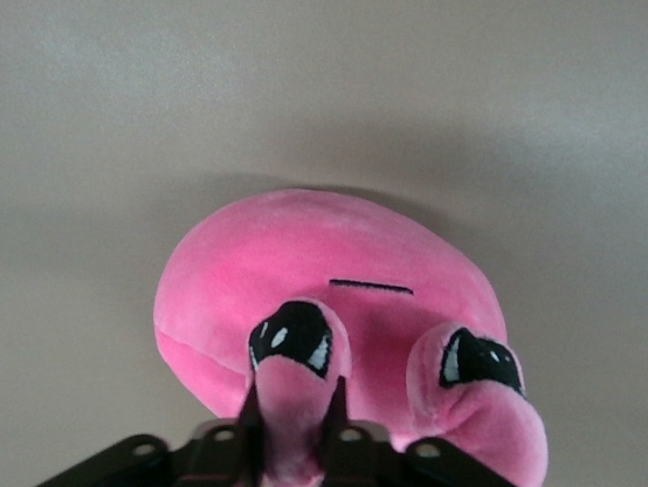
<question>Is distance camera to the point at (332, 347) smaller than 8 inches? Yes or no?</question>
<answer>Yes.</answer>
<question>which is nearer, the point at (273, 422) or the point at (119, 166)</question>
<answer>The point at (273, 422).</answer>
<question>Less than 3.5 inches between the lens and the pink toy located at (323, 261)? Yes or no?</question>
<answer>No.</answer>
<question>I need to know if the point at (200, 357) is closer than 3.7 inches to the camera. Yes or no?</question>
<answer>No.</answer>
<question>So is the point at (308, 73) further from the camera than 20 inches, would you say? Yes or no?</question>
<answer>No.</answer>
